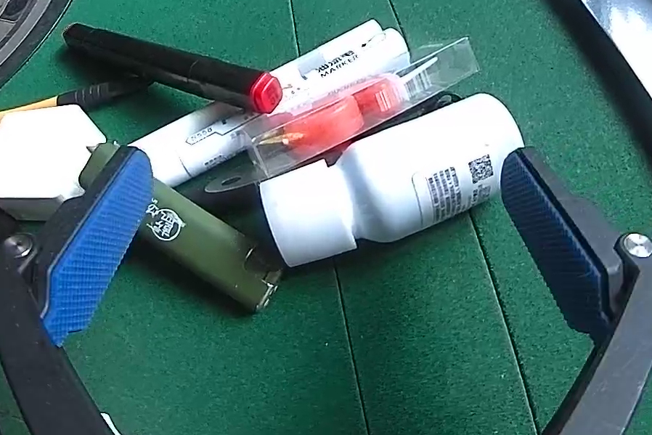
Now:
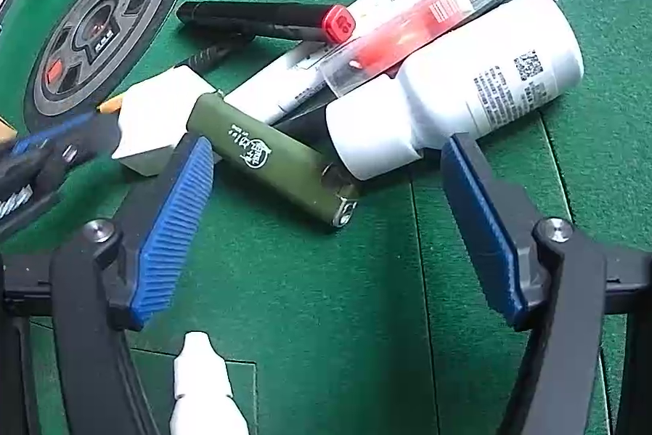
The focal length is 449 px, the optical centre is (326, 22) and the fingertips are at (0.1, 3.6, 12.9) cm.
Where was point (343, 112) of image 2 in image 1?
[282, 191]
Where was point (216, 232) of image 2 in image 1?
[107, 300]
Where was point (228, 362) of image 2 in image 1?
out of view
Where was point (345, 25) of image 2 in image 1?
[273, 96]
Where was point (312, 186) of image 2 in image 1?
[233, 268]
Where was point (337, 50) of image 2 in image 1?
[259, 120]
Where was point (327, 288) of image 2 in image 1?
[244, 373]
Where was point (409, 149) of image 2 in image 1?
[348, 237]
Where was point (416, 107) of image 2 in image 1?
[363, 197]
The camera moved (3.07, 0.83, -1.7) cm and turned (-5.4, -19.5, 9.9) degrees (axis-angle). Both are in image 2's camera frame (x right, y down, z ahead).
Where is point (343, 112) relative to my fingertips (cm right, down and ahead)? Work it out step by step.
Same point in image 1: (282, 191)
Lens distortion: small
With the camera's turn undone = (282, 191) rotated by (5.4, 19.5, -9.9) degrees = (462, 141)
Disparity in x = 462 - 343 = 119 px
Pixels from centre = 462 - 326 = 136 px
Depth = (focal length * move right - pixels from centre * move ahead) / disparity = (449 * 3.07 - 136 * (-1.7)) / 119 = (1378.43 - (-231.2)) / 119 = 1609.63 / 119 = 13.5 cm
Right of the camera = (x - centre x) * depth / focal length = (343 - 326) * 13.5 / 449 = 0.5 cm
Down from the camera = (y - centre y) * depth / focal length = (112 - 22) * 13.5 / 449 = 2.7 cm
From the fingertips = (right, down, depth) - fingertips = (0.5, 2.7, 13.5) - (0.1, 3.6, 12.9) = (0.4, -0.9, 0.6) cm
Between the fingers? maybe
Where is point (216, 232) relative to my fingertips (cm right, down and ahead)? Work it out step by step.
Same point in image 1: (107, 300)
Lens distortion: too large to triangulate
Depth by eye ≈ 16.7 cm
Right of the camera ≈ -4.5 cm
Down from the camera ≈ 8.6 cm
From the fingertips = (right, down, depth) - fingertips = (-4.5, 8.6, 16.7) - (0.1, 3.6, 12.9) = (-4.6, 5.0, 3.8) cm
Between the fingers? no
